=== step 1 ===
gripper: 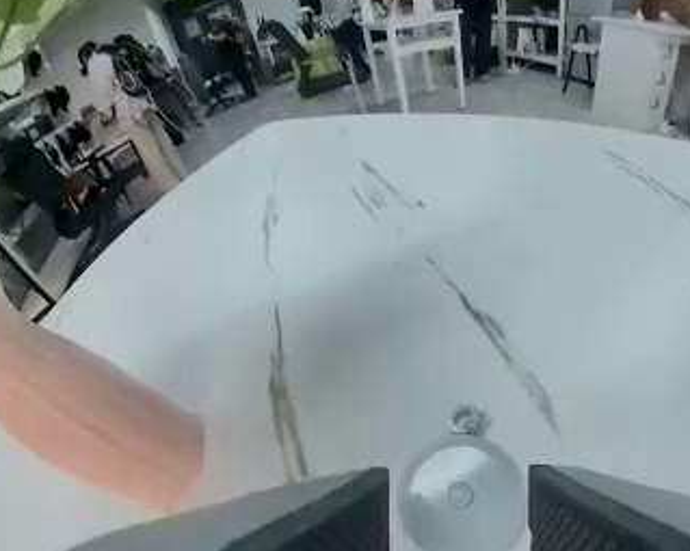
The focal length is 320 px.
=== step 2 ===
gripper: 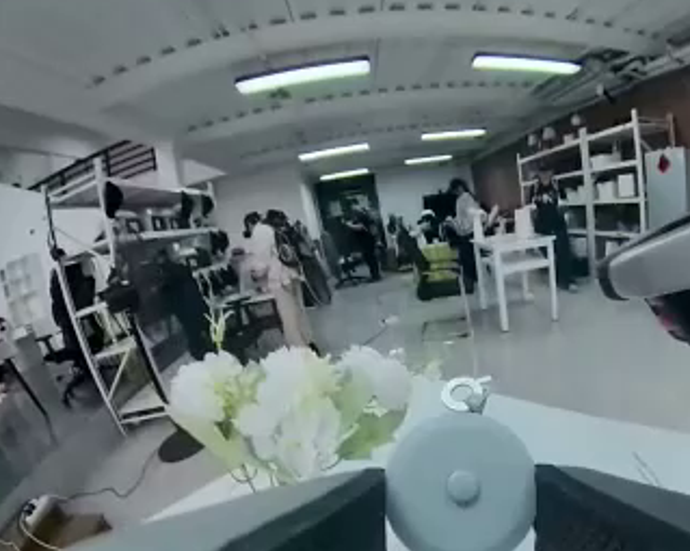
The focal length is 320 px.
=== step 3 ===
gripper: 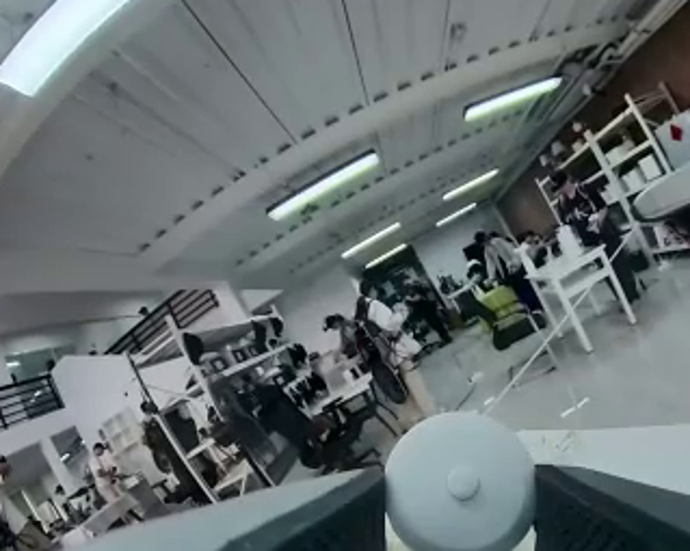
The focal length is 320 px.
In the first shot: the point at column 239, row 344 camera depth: 22.3 cm
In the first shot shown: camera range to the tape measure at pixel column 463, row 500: 8.8 cm
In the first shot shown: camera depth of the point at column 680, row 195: 18.0 cm
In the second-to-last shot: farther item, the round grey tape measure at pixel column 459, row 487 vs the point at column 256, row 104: the point at column 256, row 104
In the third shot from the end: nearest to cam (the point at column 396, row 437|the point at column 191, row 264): the point at column 396, row 437
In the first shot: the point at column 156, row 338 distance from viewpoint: 26.2 cm
